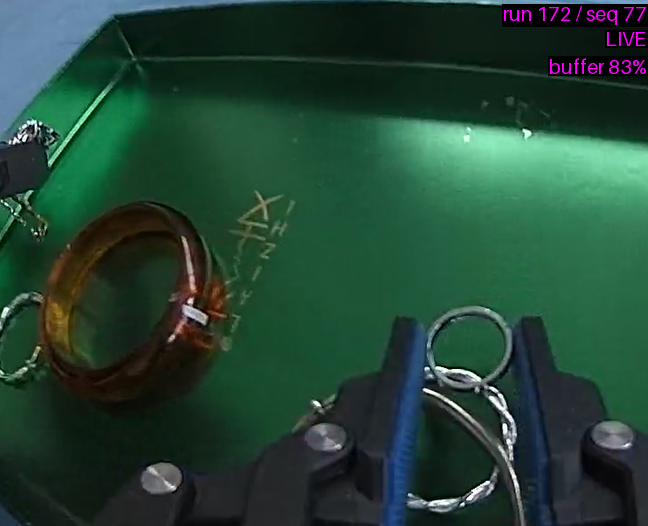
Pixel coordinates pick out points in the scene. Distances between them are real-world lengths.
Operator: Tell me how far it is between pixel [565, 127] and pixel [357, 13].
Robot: 9.8 cm
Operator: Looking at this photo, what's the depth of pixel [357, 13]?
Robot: 20.8 cm
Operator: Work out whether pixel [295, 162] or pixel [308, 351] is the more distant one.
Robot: pixel [295, 162]
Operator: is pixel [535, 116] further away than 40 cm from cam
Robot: no
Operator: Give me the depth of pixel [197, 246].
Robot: 18.4 cm
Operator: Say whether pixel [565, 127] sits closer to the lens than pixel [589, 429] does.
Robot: no
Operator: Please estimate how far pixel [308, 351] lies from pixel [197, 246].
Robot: 5.4 cm
